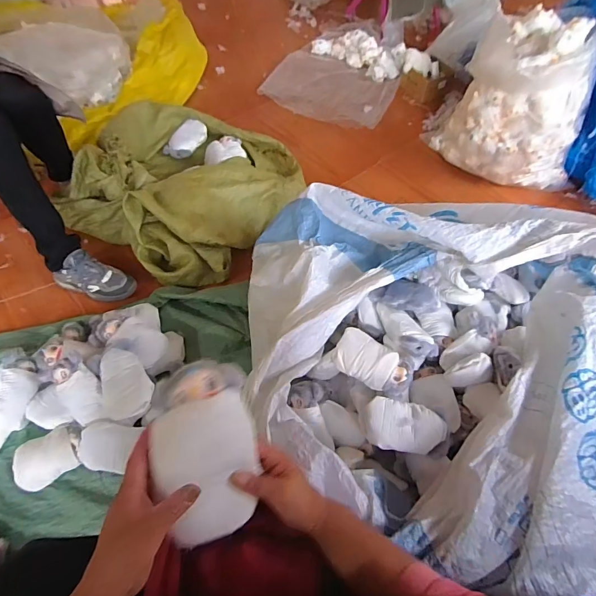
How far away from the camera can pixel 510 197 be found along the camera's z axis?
1.386m

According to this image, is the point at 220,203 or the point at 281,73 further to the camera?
the point at 281,73

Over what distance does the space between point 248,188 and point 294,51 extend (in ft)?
3.622

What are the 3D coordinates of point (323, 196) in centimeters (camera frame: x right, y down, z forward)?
(6.7, -26.2, 100.2)

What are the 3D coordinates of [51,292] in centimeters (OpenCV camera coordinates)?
(-72.3, -1.4, 114.8)

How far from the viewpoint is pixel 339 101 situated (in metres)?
1.694

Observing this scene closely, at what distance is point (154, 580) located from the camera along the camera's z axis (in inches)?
17.05

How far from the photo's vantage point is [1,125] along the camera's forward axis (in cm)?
93.2

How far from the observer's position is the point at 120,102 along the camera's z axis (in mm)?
1517

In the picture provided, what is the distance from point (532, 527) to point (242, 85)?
189.0 centimetres

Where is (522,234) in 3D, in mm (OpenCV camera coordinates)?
(502, -140, 848)

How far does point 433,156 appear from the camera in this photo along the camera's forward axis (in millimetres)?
1477

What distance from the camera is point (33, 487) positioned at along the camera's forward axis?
0.857 m

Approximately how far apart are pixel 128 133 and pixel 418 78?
3.961 ft

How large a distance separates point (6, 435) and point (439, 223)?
111.1 centimetres

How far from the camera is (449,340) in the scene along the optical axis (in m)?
0.941

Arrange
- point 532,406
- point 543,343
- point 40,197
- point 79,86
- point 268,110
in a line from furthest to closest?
point 268,110
point 79,86
point 40,197
point 543,343
point 532,406

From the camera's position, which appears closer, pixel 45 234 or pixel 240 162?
pixel 45 234

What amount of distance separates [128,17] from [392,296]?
171.0 cm

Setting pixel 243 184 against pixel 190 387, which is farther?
pixel 243 184

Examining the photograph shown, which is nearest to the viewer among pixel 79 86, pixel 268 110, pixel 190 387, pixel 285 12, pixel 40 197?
pixel 190 387

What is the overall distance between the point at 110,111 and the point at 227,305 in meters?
0.950

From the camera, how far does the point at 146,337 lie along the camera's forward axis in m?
0.991
